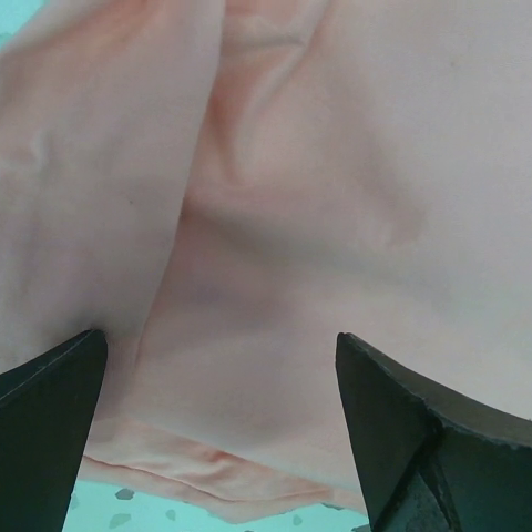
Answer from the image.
From where the picture was taken, the pink cloth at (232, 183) is about 0.165 m away.
In the left-right direction, the pink cloth is displaced from the claw by 0.004 m to the right.
